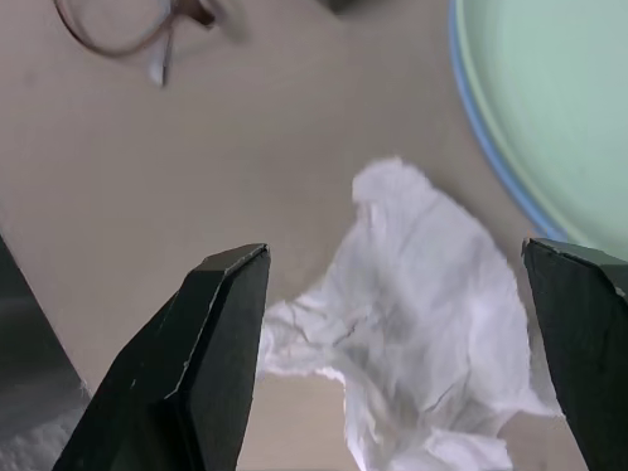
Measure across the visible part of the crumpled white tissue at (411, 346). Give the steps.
True span ≈ 6.3 cm
Opposite edges: (344, 414), (503, 253)
Apparent span = sqrt((503 - 344)^2 + (414 - 253)^2) = 226 px
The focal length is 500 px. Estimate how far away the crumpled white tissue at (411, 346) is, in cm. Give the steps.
Distance = focal length * true span / apparent span = 500 * 6.3 / 226 = 13.9 cm
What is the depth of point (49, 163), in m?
0.16
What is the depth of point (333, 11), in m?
0.17
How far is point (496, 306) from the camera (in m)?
0.14
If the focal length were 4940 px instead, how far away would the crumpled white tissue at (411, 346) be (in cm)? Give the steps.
Distance = focal length * true span / apparent span = 4940 * 6.3 / 226 = 137.7 cm
